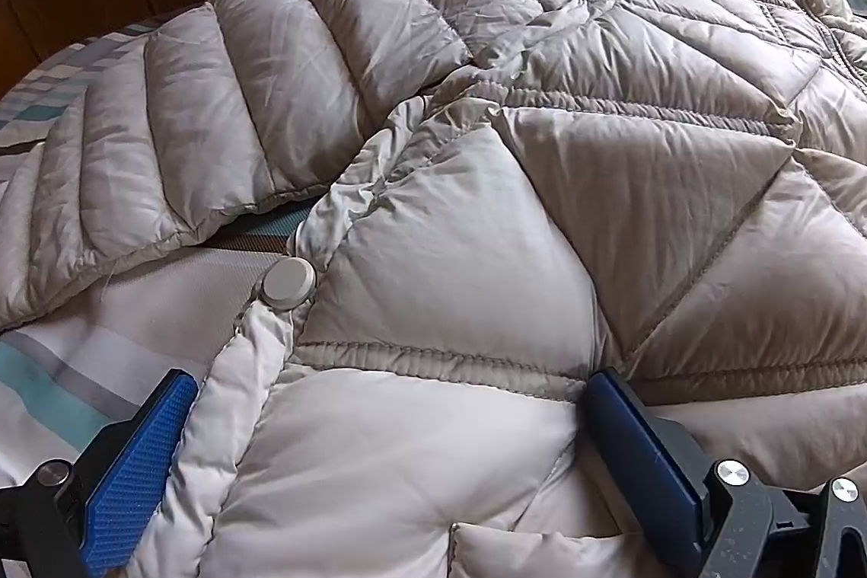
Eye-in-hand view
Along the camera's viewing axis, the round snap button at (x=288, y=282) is 4 inches out.
